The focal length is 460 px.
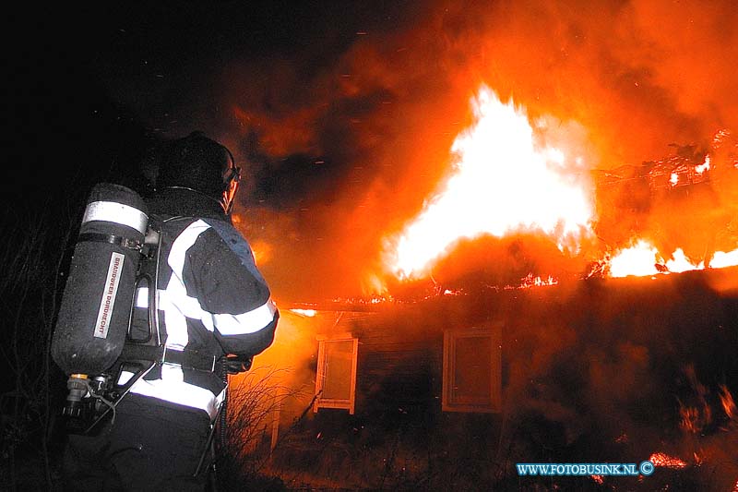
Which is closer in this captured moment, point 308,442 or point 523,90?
point 308,442

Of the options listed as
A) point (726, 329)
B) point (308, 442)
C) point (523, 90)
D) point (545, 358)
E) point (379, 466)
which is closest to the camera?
point (726, 329)

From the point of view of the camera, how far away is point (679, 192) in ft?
30.4

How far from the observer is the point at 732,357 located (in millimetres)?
5695

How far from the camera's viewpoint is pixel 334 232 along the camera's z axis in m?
21.1

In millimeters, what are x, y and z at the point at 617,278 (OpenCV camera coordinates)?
(3537, 459, 6477)

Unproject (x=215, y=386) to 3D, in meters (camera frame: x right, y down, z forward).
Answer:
(-0.66, 0.60, 1.94)

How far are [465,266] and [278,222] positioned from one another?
47.1 ft

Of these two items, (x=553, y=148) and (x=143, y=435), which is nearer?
(x=143, y=435)

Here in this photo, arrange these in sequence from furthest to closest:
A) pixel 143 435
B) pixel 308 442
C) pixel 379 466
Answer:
pixel 308 442
pixel 379 466
pixel 143 435

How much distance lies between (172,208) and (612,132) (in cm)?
1406

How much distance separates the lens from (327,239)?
21.2 metres

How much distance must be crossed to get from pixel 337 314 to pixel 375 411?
2461 millimetres

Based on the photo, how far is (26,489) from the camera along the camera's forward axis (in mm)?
5867

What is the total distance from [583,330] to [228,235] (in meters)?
6.28

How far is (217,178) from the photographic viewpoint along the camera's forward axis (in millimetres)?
2338

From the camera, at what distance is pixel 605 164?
13.0 meters

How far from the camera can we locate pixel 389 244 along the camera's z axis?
14.6m

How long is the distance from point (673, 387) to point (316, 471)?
6.54 metres

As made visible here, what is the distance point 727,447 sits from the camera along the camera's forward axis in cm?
545

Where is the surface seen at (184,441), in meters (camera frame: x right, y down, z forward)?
(-0.72, 0.77, 1.78)

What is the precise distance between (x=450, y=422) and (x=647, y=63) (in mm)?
11204

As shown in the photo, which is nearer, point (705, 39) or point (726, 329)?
point (726, 329)
